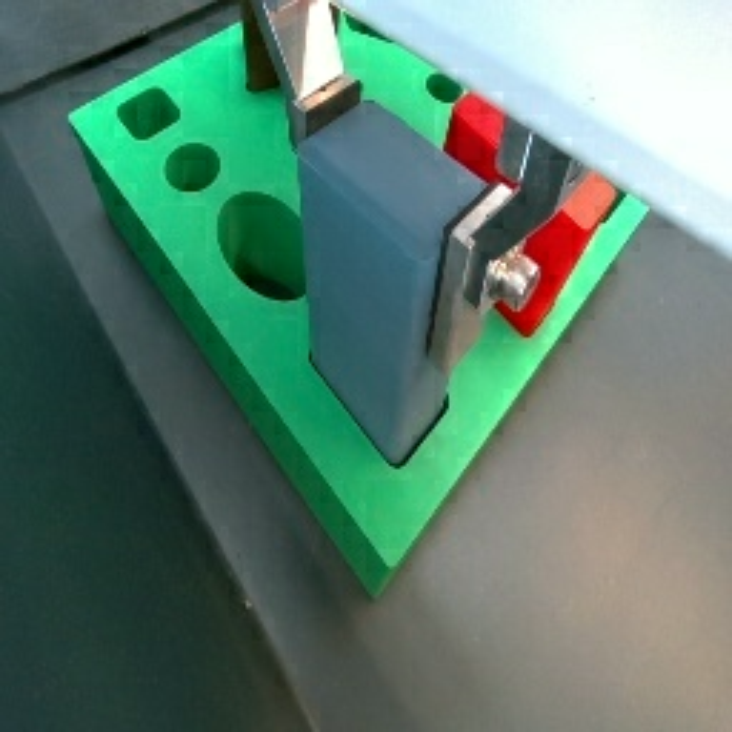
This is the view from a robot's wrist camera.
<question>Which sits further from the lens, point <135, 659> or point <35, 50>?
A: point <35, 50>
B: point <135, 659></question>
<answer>A</answer>
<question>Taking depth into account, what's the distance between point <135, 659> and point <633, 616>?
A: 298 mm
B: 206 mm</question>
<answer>B</answer>
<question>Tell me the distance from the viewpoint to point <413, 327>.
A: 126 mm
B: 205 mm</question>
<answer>A</answer>
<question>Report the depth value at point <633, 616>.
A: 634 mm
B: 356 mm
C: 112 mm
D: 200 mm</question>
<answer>D</answer>
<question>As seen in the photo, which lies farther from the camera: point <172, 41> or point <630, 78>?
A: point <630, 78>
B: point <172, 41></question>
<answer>B</answer>
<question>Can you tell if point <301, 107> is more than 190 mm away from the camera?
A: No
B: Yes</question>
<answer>A</answer>
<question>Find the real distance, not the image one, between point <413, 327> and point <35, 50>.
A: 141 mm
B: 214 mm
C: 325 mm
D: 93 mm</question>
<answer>C</answer>
